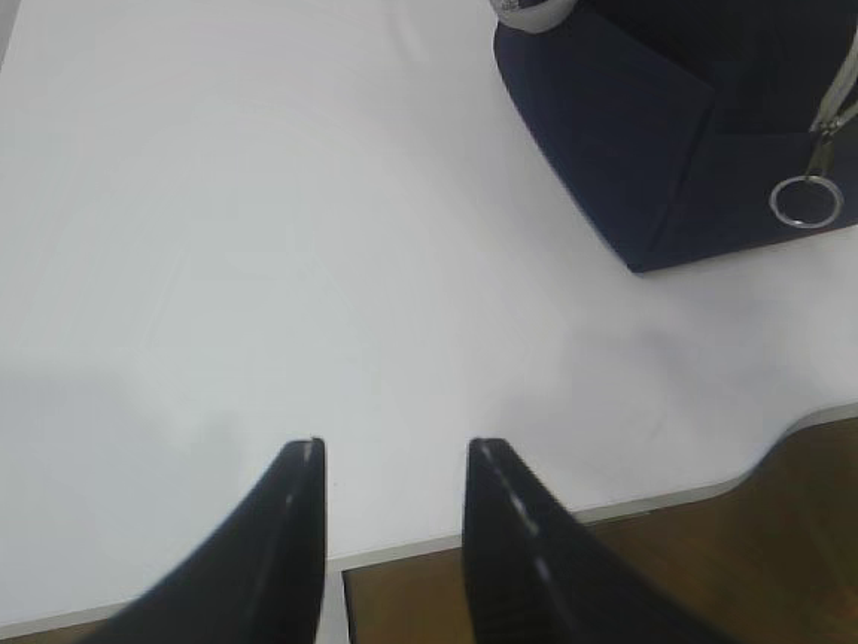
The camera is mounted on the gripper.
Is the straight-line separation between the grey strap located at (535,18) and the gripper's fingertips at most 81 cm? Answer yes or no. yes
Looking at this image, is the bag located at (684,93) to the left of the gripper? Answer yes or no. no
